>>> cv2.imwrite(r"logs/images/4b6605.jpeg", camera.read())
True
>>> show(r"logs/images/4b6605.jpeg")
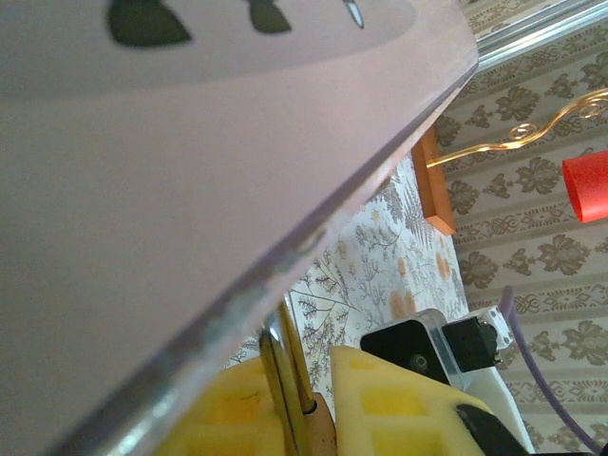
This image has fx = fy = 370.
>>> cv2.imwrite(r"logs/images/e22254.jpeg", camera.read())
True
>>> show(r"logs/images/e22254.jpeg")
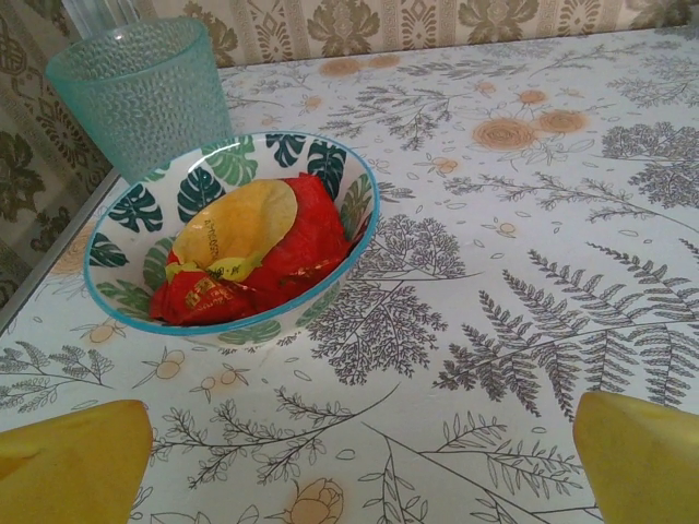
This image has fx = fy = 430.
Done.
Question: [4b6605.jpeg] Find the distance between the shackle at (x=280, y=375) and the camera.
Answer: 6.9 cm

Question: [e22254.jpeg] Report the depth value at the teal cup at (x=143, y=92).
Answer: 19.3 cm

